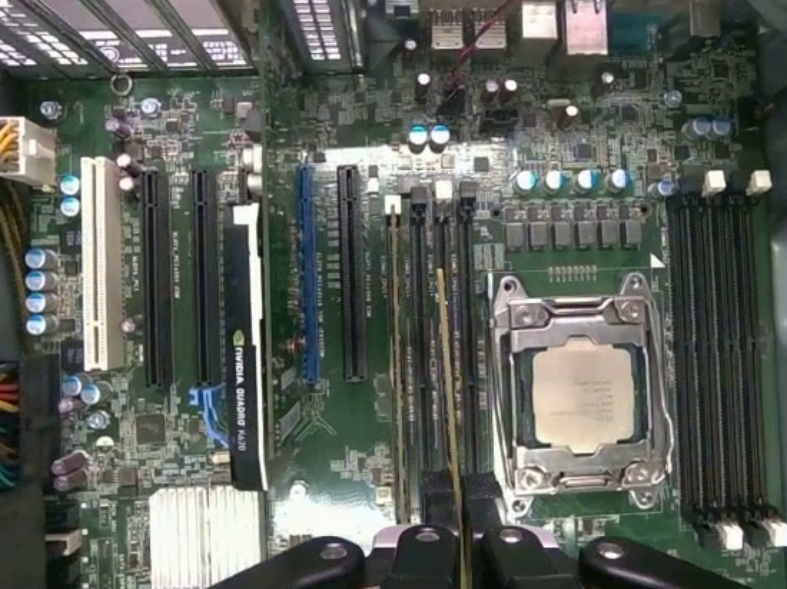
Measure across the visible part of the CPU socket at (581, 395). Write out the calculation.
Physical span ≈ 8.3 cm
Edge pixels: (579, 296), (583, 490)
Span in the image = sqrt((583 - 579)^2 + (490 - 296)^2) = 194 px
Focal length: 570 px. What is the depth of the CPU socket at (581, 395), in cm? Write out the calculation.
Distance = focal length * physical span / span in the image = 570 * 8.3 / 194 = 24.4 cm
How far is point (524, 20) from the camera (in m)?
0.223
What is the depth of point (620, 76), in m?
0.252
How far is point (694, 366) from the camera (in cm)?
24.7
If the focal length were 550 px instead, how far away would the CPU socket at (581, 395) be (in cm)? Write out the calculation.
Distance = focal length * physical span / span in the image = 550 * 8.3 / 194 = 23.5 cm
